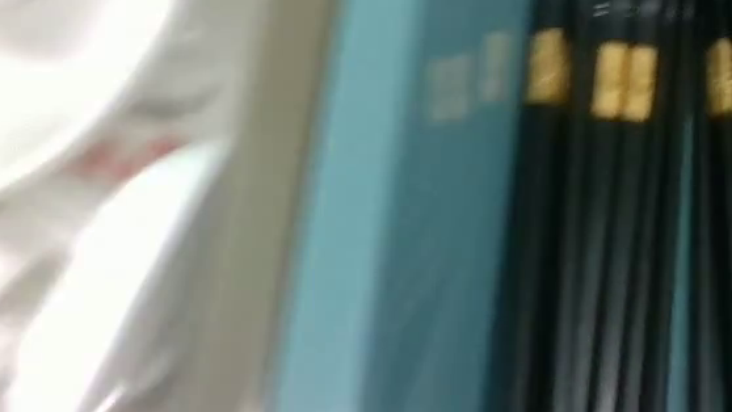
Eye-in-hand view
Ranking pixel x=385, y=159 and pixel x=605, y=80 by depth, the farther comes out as pixel x=605, y=80.
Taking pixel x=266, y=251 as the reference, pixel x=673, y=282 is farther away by six centimetres.
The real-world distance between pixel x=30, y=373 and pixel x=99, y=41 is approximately seven centimetres.
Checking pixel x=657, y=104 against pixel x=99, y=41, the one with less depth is pixel x=99, y=41.
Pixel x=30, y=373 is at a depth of twenty-four centimetres.
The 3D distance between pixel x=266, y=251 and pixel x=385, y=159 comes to three centimetres.
